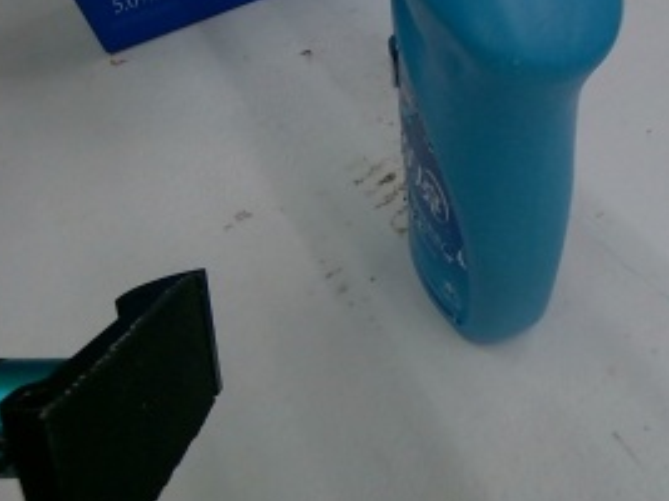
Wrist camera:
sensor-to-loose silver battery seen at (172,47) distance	not in the image
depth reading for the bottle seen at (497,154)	0.148 m
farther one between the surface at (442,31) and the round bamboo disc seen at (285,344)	can't see any round bamboo disc
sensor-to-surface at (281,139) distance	0.330 m
